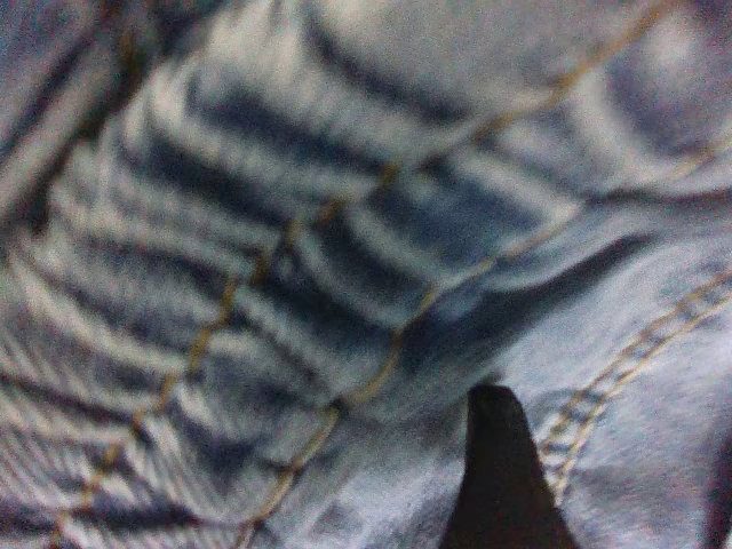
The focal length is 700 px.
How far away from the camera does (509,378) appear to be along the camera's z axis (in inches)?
4.85

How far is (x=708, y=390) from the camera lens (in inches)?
5.02

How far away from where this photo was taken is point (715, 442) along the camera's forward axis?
127 mm

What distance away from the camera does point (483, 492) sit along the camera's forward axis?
0.09 meters
